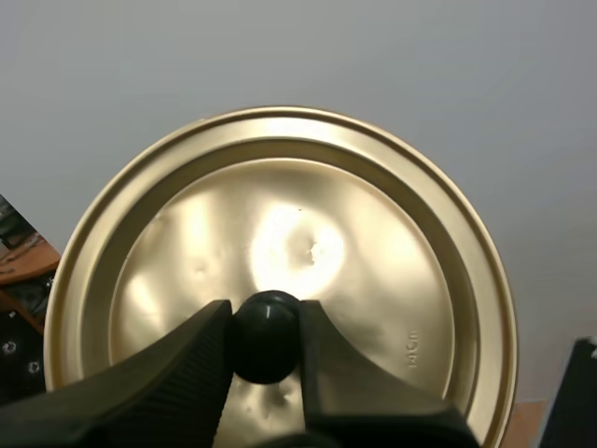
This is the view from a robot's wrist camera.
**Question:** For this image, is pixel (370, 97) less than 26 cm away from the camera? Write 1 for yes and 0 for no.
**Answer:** 0

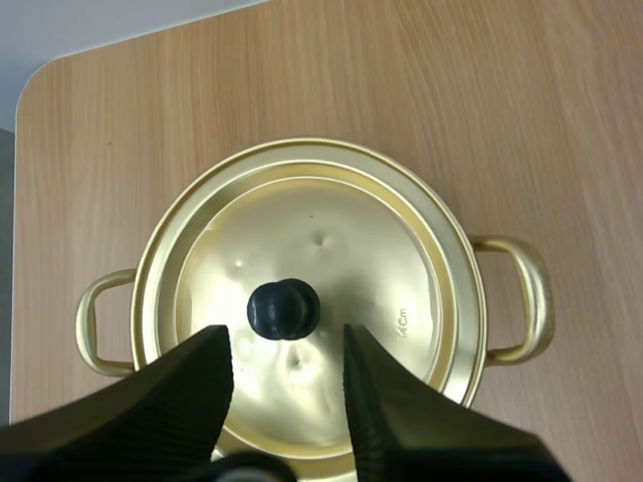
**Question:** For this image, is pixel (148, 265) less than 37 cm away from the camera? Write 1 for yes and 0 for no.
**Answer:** 1

